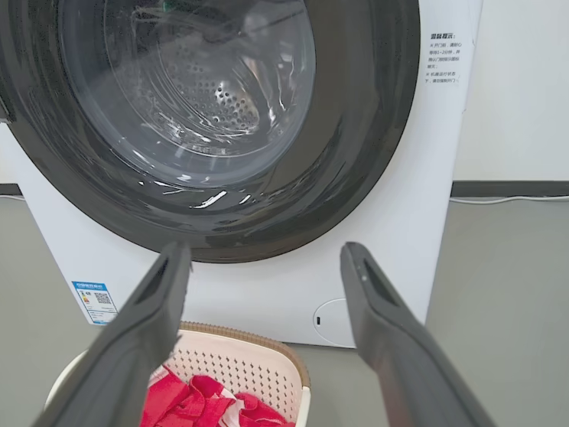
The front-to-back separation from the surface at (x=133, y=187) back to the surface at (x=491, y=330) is 191 millimeters.
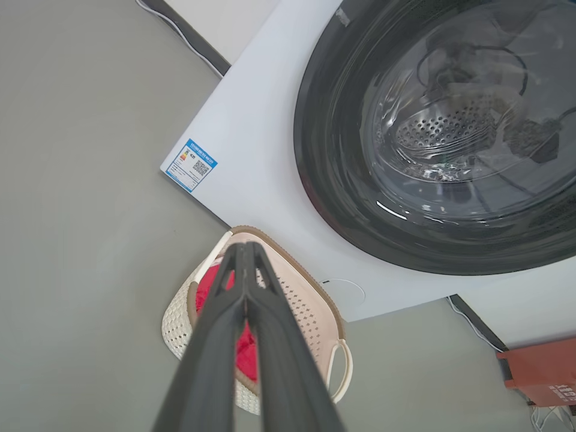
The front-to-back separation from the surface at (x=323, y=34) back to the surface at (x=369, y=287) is 291 millimeters.
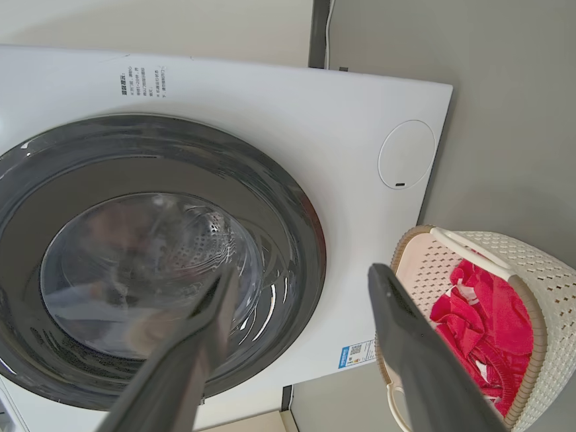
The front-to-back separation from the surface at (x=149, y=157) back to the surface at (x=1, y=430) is 127 millimeters.
